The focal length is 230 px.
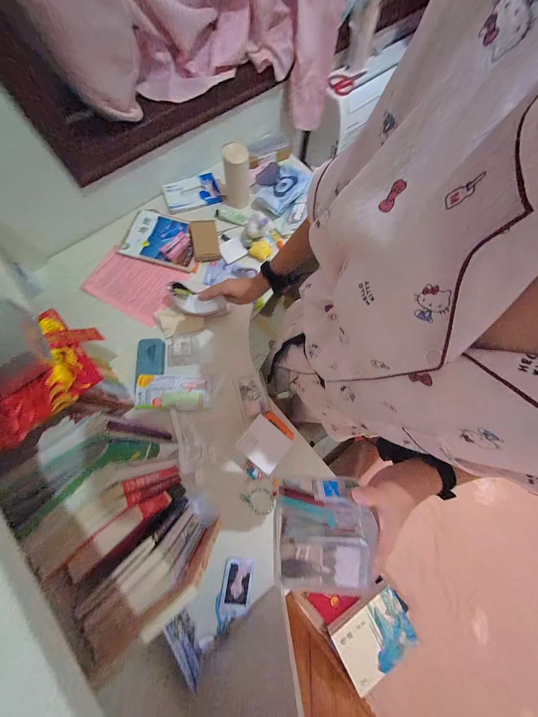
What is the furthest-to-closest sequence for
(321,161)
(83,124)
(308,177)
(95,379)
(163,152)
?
(321,161), (308,177), (163,152), (83,124), (95,379)

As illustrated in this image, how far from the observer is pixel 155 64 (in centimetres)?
62.1

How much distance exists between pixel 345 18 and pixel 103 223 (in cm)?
103.5

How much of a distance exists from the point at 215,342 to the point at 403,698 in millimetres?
1333

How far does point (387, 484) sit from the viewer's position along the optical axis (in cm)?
28.1

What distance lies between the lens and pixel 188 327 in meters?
0.709

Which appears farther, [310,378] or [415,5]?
[415,5]

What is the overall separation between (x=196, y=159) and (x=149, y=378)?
2.459ft

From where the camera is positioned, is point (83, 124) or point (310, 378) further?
point (83, 124)

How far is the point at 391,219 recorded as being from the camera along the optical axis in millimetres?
168

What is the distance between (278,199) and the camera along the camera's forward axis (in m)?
0.812

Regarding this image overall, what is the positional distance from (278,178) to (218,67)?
30.9 cm

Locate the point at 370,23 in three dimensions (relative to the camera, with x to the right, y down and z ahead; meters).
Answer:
(0.358, -1.185, 0.818)

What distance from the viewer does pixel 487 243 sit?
5.15 inches

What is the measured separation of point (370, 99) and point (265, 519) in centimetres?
152.8

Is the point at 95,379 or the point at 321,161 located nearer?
the point at 95,379

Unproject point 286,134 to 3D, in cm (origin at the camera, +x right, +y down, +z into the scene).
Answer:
(6.9, -86.5, 89.4)

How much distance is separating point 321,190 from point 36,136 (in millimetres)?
735

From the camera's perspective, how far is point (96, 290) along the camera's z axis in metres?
0.721

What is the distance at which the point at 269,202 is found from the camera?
0.814 meters

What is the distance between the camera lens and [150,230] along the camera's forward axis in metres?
0.791

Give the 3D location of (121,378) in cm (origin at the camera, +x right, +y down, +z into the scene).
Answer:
(-42.8, 5.9, 67.1)

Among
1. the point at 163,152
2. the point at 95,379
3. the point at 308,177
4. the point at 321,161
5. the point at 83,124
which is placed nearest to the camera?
the point at 95,379
